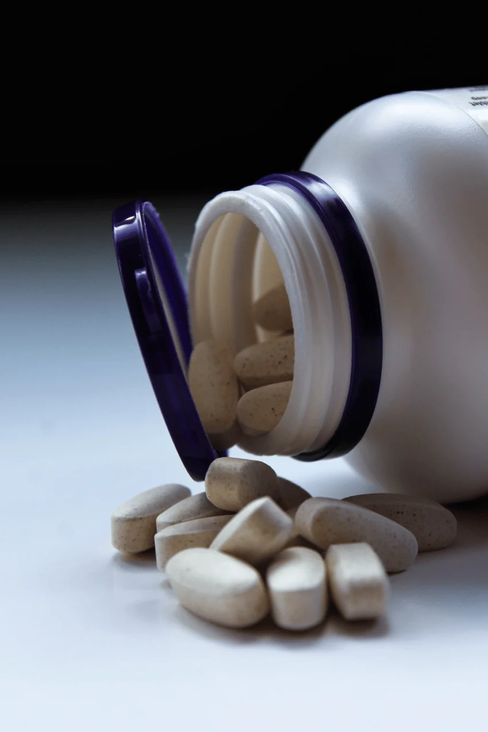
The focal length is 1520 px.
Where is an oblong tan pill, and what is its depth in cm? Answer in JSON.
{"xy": [356, 528], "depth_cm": 22.8}
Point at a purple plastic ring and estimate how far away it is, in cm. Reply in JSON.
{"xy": [357, 309], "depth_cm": 24.0}
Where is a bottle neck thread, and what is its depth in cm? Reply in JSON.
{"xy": [311, 298], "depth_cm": 23.6}
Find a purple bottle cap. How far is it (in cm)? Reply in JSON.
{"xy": [160, 326], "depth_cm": 23.9}
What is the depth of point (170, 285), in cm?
27.6
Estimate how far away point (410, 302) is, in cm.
24.1
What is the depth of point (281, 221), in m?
0.24
